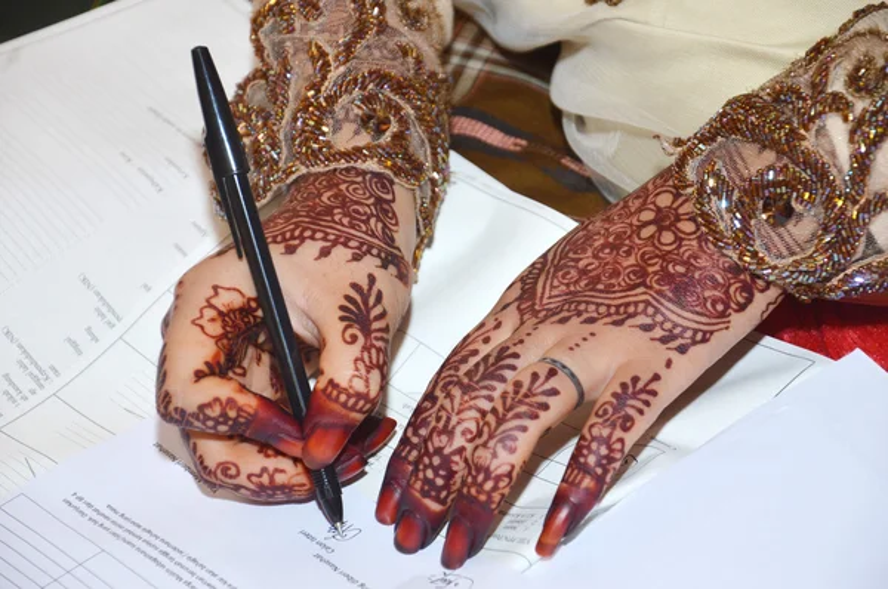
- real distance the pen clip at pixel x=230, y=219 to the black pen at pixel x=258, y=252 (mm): 17
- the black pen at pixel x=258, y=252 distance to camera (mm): 423
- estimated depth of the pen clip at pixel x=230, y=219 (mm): 433
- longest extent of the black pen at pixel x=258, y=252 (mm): 144
